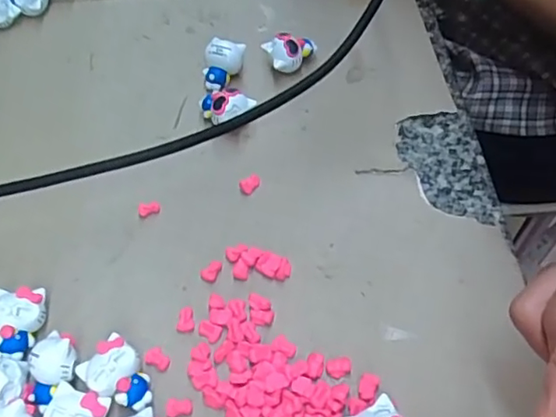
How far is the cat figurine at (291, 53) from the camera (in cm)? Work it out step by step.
Edges: (273, 68), (312, 41)
Actual size ≈ 3.2 cm
Size in the image = √((312 - 273)² + (68 - 41)²) = 47 px
Focal length ≈ 570 px
Depth = focal length × actual size / size in the image = 570 × 3.2 / 47 = 38.8 cm
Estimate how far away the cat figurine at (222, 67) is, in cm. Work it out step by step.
Edges: (216, 37), (216, 90)
Actual size ≈ 3.5 cm
Size in the image = 90 - 37 = 53 px
Depth = focal length × actual size / size in the image = 570 × 3.5 / 53 = 37.6 cm
